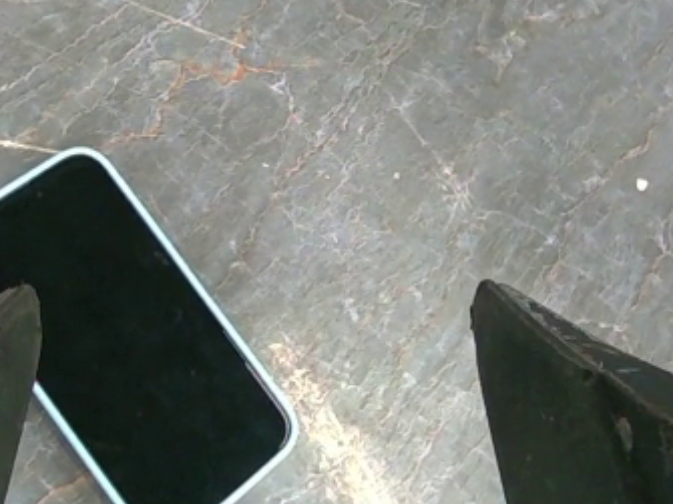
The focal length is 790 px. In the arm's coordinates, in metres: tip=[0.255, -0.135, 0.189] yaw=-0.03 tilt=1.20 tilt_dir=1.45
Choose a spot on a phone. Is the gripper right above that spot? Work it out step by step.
Phone: pixel (153, 386)
Spot straight below the gripper: (163, 381)
Gap right in the picture ≈ -0.004 m
Gap up in the picture ≈ -0.002 m
Picture right, in the arm's axes = (cos(yaw), sin(yaw)) = (cos(-0.03), sin(-0.03)) = (1.000, -0.030)
Picture up, in the arm's axes = (-sin(yaw), cos(yaw)) = (0.030, 1.000)
Move = gap right * picture right + gap up * picture up = -0.004 * (1.000, -0.030) + (-0.002) * (0.030, 1.000) = (-0.004, -0.002) m
Target = tip + move = (0.255, -0.135) + (-0.004, -0.002) = (0.251, -0.137) m
Distance to move = sqrt((-0.004)^2 + (-0.002)^2) = 0.004 m
Lined up (within 0.02 m)? 0.004 < 0.02, so yes
